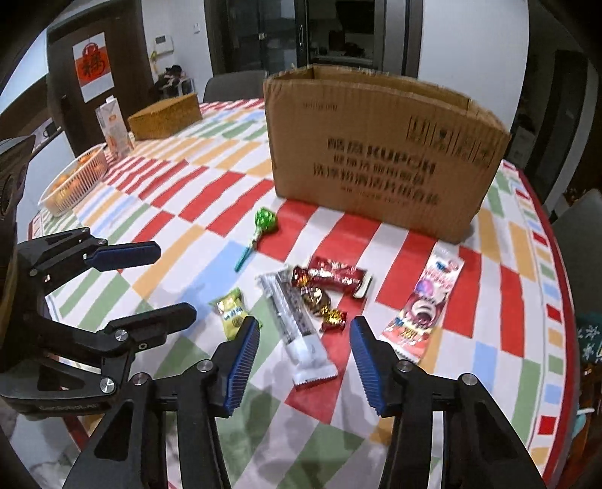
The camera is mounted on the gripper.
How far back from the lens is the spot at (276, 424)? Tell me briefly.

The camera sees the spot at (276, 424) at a depth of 138 mm.

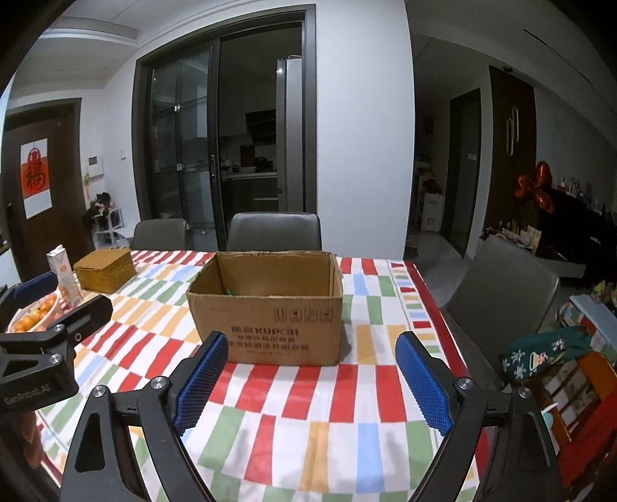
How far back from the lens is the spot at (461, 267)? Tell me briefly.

The camera sees the spot at (461, 267) at a depth of 2299 mm.

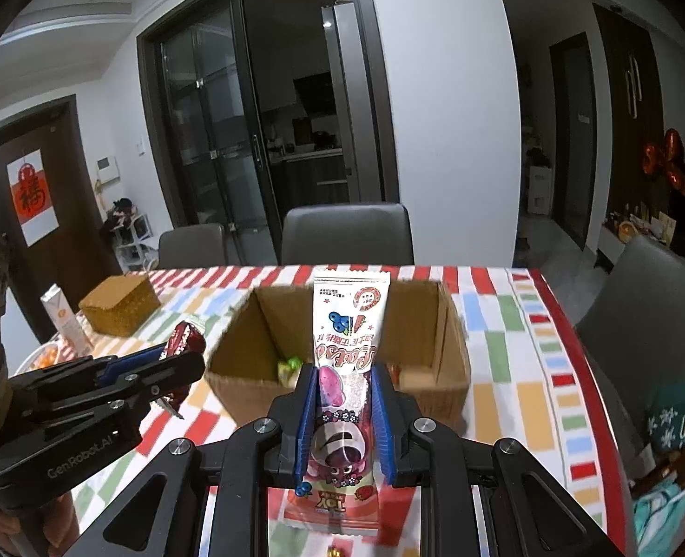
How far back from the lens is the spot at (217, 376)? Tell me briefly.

The camera sees the spot at (217, 376) at a depth of 228 mm.

